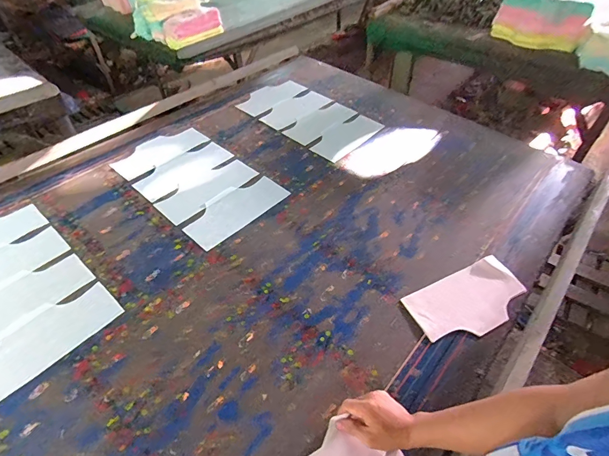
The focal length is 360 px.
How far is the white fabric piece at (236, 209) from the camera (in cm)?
96.3
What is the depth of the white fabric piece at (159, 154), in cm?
112.5
